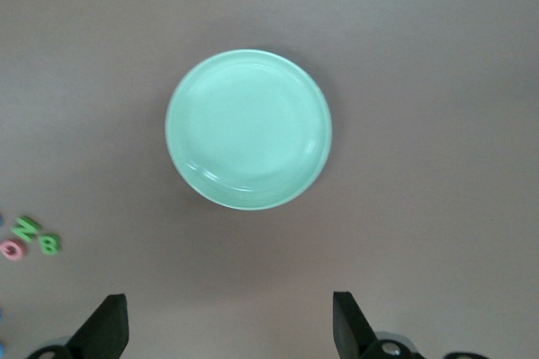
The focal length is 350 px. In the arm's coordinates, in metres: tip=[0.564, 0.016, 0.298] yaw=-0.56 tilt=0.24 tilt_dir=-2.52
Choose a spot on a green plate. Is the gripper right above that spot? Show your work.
Green plate: at (248, 129)
Going straight down, the gripper lands at: (262, 142)
Error right in the picture ≈ -0.018 m
Error up in the picture ≈ 0.017 m
Picture right, in the arm's axes = (cos(yaw), sin(yaw)) = (cos(-0.56), sin(-0.56)) = (0.847, -0.531)
Picture up, in the arm's axes = (-sin(yaw), cos(yaw)) = (0.531, 0.847)
Move = error right * picture right + error up * picture up = -0.018 * (0.847, -0.531) + 0.017 * (0.531, 0.847) = (-0.006, 0.024) m
Target = tip + move = (0.564, 0.016) + (-0.006, 0.024) = (0.558, 0.040) m
Length of the move = sqrt((-0.006)^2 + 0.024^2) = 0.025 m
Lined up (within 0.02 m)? 0.025 >= 0.02, so no
